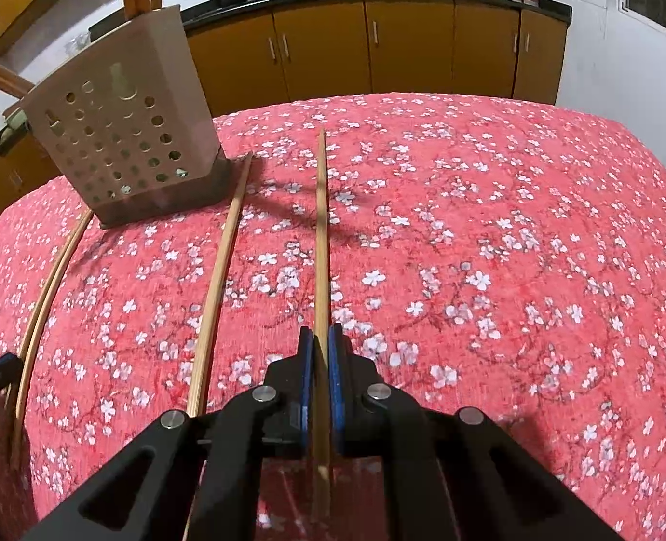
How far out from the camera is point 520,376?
0.11 meters

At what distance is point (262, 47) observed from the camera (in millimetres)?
937

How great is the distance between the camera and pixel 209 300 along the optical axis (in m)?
0.14

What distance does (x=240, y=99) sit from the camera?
3.653 feet

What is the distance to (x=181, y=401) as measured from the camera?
115mm

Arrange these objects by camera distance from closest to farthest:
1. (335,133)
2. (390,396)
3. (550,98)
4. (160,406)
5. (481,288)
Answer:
(390,396) < (160,406) < (481,288) < (335,133) < (550,98)

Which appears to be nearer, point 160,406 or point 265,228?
point 160,406

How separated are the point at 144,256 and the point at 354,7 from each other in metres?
1.24

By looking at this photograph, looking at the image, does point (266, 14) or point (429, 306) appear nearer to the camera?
point (429, 306)

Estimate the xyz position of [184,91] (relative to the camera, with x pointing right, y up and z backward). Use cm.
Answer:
(-9.1, 11.0, -14.3)

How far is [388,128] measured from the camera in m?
0.24

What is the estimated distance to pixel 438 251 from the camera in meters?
0.15

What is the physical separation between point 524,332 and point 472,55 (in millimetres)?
1464

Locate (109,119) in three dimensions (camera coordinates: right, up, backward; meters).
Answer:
(-0.139, 0.093, -0.129)

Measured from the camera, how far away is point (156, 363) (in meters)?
0.13

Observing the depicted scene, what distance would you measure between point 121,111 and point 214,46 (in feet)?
3.85

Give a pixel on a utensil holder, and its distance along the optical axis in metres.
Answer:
(124, 139), 0.144 metres

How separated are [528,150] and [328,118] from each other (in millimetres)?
191
